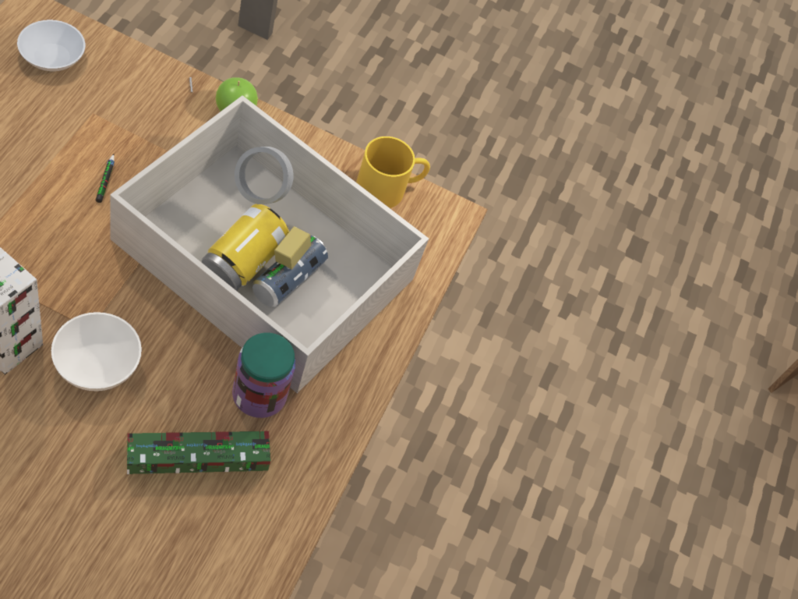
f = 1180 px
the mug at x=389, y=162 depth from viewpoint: 206 cm
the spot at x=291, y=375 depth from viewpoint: 171 cm
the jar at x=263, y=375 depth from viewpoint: 168 cm
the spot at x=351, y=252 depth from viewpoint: 198 cm
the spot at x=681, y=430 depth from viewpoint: 298 cm
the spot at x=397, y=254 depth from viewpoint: 194 cm
